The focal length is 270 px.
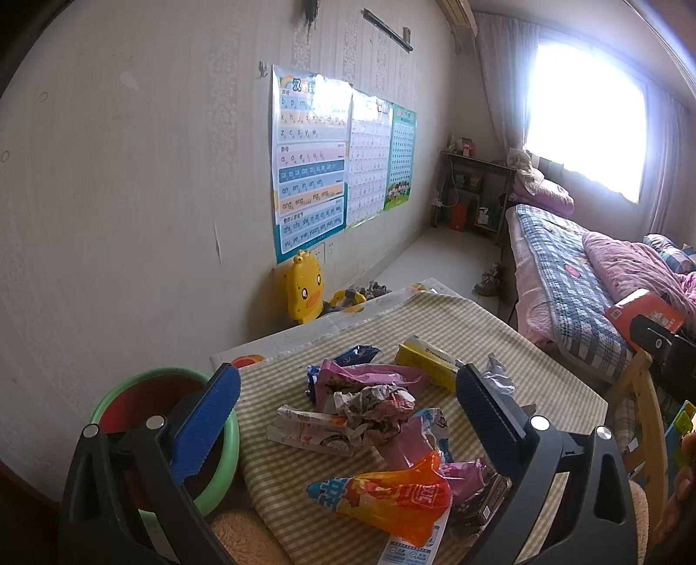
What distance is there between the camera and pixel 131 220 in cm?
36.6

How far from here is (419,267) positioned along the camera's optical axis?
5.491 feet

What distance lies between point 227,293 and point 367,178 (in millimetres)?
786

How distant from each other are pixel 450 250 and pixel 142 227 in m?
1.976

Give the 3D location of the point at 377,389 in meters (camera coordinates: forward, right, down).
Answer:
(0.286, 0.032, 0.108)

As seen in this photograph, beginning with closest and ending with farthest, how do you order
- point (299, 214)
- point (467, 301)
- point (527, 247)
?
point (467, 301), point (299, 214), point (527, 247)

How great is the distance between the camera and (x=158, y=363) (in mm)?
503

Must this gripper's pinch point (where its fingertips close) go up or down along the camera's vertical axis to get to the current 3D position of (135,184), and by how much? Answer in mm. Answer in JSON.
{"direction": "up", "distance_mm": 237}

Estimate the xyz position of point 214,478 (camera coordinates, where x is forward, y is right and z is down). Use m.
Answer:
(0.212, -0.147, 0.202)

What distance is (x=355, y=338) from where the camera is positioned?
46.8 cm

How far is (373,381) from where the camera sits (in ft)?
1.076

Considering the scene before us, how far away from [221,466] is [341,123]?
989mm

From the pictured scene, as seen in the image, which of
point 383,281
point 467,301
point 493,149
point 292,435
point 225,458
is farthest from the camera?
point 493,149

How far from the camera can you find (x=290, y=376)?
38.8 cm

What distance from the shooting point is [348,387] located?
33.6 centimetres

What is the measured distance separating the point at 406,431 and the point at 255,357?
270 millimetres

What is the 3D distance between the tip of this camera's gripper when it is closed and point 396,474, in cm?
17.3

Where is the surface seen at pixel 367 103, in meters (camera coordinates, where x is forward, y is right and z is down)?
(0.881, 0.074, -0.765)

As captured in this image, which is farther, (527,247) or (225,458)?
(527,247)

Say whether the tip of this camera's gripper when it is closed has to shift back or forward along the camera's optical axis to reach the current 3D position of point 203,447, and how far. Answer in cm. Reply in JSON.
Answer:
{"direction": "back", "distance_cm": 6.0}

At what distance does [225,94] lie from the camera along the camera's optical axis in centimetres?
41.9

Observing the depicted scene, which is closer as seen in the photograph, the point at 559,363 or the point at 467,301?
the point at 559,363

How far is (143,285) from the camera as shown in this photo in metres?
0.433

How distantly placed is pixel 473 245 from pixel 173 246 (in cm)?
217.8

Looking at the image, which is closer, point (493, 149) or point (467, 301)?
point (467, 301)

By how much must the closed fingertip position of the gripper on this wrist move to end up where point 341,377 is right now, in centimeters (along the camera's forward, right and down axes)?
(19.3, -0.9, 7.2)

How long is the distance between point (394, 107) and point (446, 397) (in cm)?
128.8
